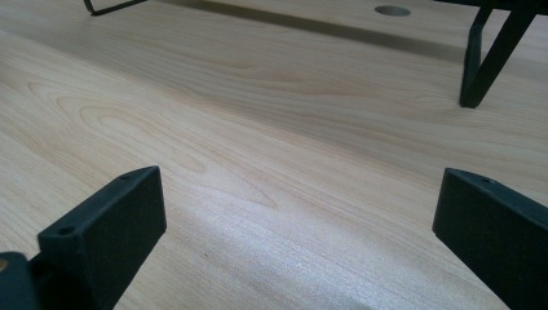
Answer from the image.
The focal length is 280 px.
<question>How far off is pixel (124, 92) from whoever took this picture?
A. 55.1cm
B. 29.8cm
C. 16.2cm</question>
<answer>B. 29.8cm</answer>
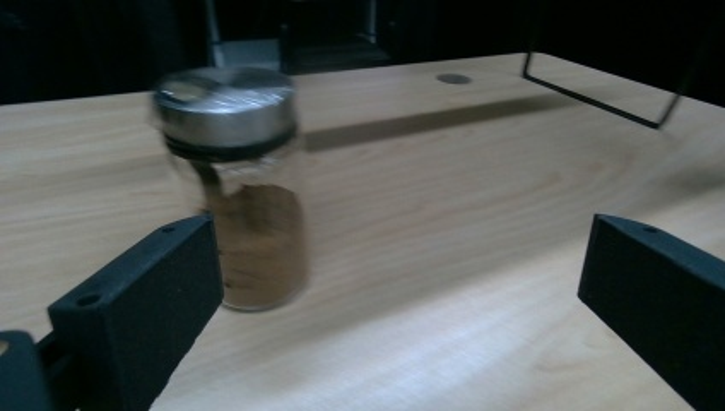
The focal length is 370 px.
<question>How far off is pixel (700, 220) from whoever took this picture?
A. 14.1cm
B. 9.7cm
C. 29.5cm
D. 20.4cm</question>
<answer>C. 29.5cm</answer>
